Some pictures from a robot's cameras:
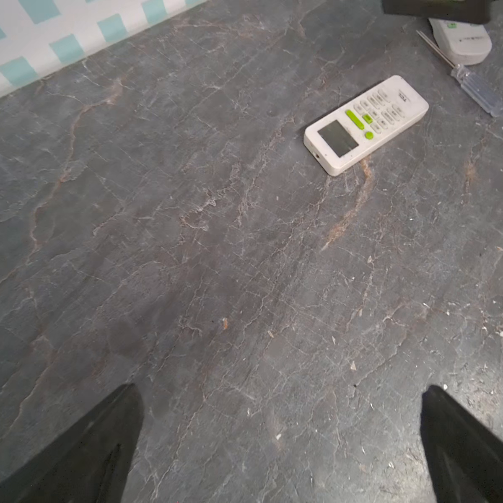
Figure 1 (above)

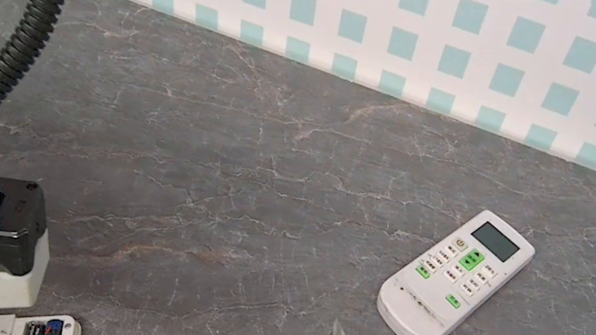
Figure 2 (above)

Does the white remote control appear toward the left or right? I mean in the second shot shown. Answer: right
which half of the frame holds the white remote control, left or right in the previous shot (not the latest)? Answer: right
